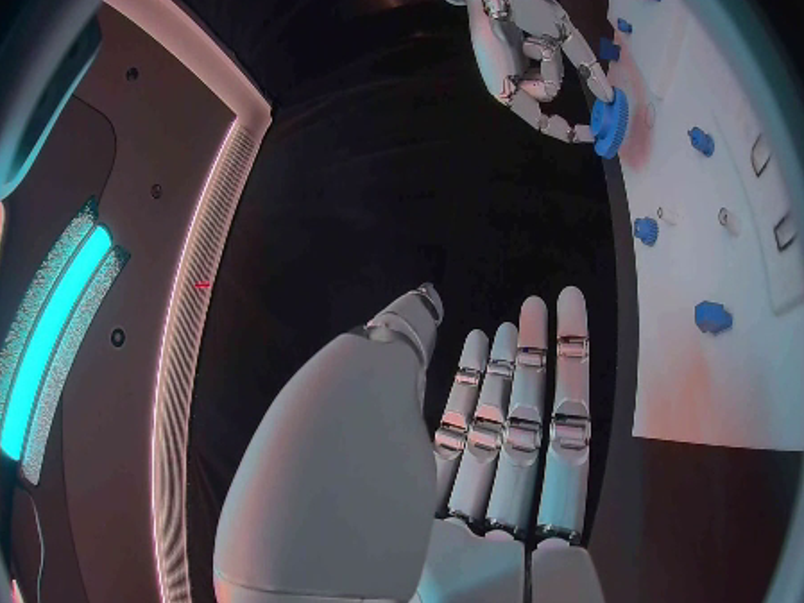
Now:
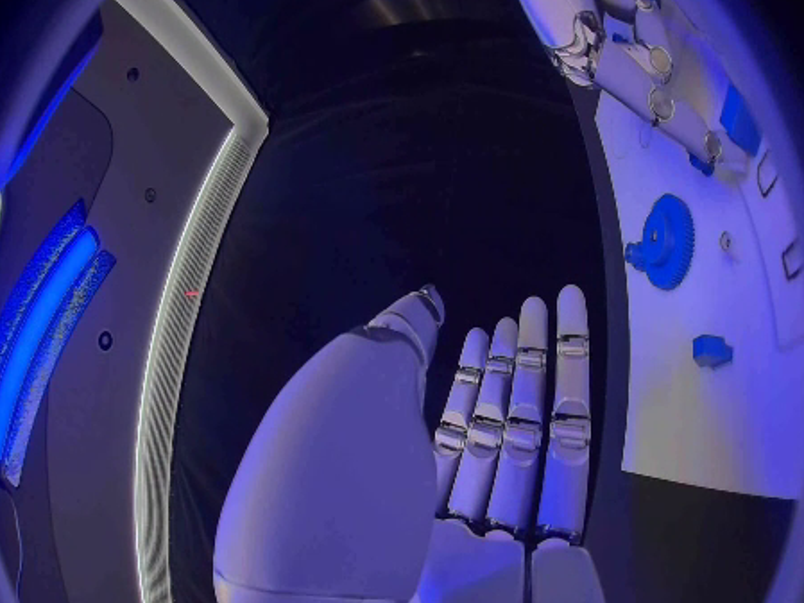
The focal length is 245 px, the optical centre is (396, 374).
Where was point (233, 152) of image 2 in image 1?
[237, 144]
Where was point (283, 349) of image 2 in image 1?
[297, 335]
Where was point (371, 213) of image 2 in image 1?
[380, 197]
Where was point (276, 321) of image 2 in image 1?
[289, 307]
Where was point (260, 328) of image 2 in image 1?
[273, 315]
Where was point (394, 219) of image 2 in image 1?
[404, 201]
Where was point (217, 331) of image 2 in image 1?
[229, 321]
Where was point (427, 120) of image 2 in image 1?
[432, 102]
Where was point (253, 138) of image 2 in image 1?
[256, 128]
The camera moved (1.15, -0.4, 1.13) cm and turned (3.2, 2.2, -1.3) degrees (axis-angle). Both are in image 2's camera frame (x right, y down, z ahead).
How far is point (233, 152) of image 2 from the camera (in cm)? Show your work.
In image 1: (237, 144)
Lens distortion: too large to triangulate
Depth ~ 114.6 cm
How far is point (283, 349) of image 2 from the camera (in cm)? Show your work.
In image 1: (297, 335)
Lens distortion: small
Without the rotation = (297, 335) rotated by (-3.2, -2.2, 1.3) degrees = (287, 346)
Disparity in x = 287 - 283 = 4 px, too small to triangulate
Depth ~ 73.4 cm
